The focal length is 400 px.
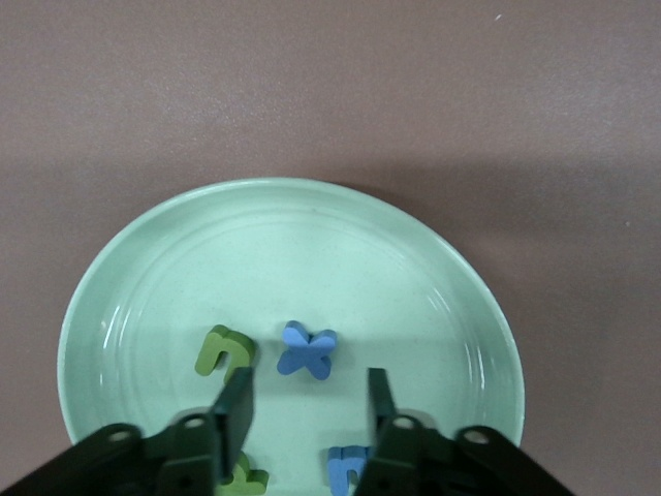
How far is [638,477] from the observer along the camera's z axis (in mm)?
198

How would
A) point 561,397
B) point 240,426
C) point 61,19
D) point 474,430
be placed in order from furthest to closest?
point 561,397 > point 61,19 > point 240,426 > point 474,430

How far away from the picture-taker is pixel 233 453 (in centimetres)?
12.9

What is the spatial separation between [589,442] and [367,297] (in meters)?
0.134

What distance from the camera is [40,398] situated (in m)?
0.209

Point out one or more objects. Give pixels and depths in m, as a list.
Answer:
- green plate (434, 258): 0.158 m
- green hooked letter (224, 350): 0.187 m

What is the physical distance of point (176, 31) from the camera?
0.162 meters

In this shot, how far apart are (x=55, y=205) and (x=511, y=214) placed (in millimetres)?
205

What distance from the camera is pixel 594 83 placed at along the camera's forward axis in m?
0.157

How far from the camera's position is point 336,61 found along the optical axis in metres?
0.161

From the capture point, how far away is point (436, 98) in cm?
16.2

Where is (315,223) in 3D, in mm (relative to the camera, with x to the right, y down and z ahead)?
(-8, -12, 171)

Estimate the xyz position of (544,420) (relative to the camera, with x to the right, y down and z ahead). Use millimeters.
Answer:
(103, 82, 193)

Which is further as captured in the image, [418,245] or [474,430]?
[418,245]

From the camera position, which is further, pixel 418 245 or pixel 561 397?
pixel 561 397

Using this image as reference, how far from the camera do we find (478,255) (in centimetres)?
17.6

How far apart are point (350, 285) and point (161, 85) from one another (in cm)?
11.7

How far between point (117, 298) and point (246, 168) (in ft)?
0.269
